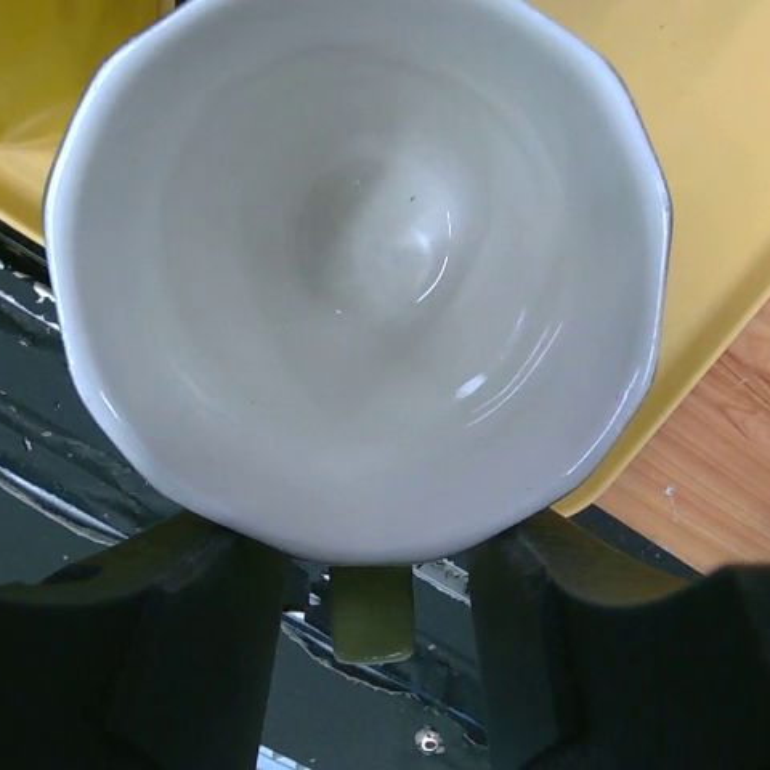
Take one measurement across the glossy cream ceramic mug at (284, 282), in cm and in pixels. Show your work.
Real size ~ 8.3 cm
Edge pixels: (53, 282), (663, 282)
Size in pixels = 663 - 53 = 610 px
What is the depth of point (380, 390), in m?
0.10
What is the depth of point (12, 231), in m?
0.19
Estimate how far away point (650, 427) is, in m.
0.20
